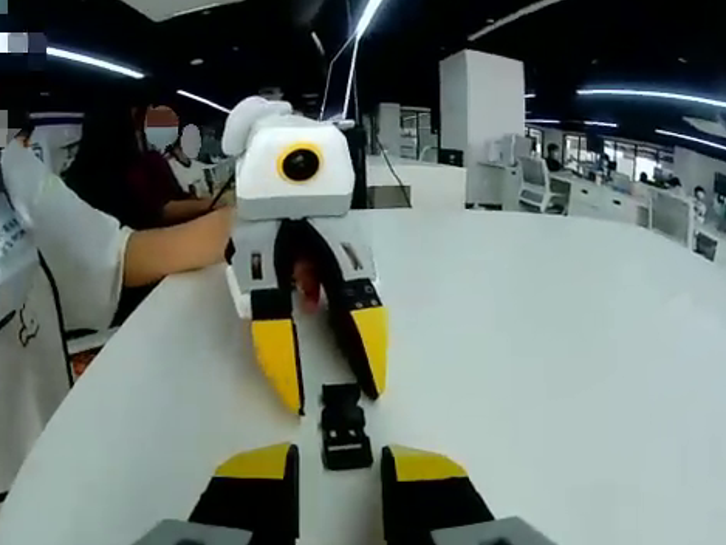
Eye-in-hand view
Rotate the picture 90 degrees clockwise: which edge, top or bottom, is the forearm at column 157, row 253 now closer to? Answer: Top
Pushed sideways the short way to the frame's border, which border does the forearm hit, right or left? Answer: Left
